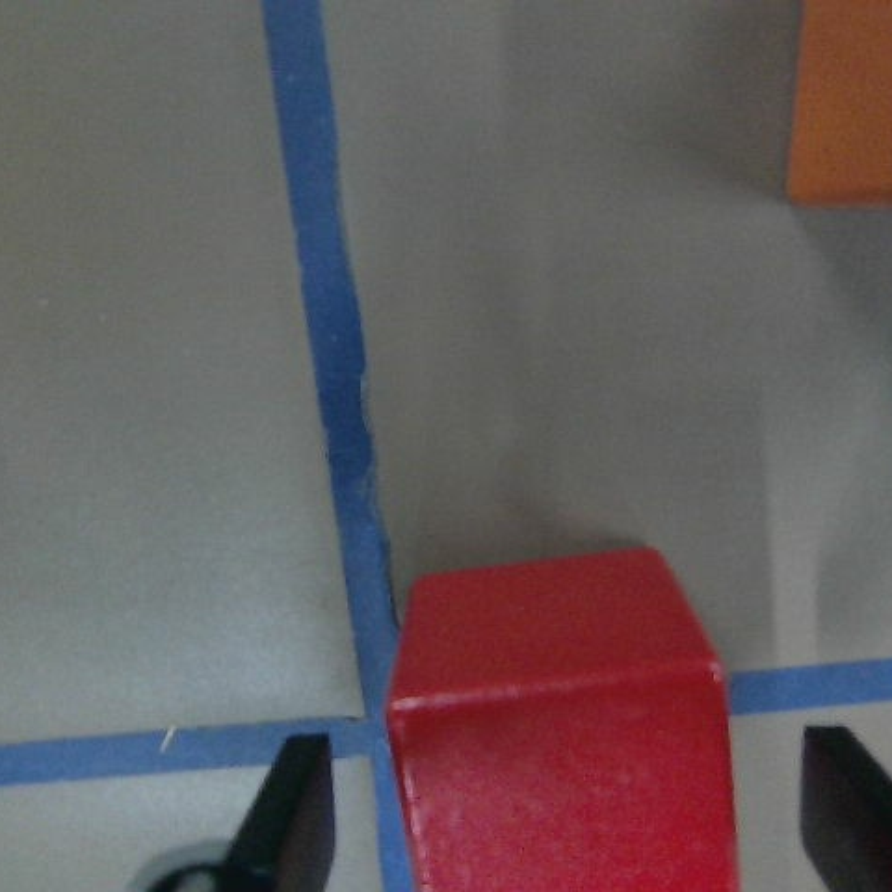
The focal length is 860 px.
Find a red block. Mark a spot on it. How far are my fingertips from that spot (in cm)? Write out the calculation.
Where the fingertips would meet: at (563, 763), depth: about 16.0 cm
Red block: at (558, 701), depth: about 12.2 cm
Ahead = object depth - fingertip depth = 12.2 - 16.0 = -3.8 cm
Right of the fingertips: about -0.3 cm
Down from the fingertips: about -2.3 cm
Straight-line distance = sqrt(ahead^2 + right^2 + down^2) = sqrt((-3.8)^2 + (-0.3)^2 + (-2.3)^2) = 4.5 cm
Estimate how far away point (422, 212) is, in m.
0.152
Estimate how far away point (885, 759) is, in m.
0.181
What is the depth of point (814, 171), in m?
0.138
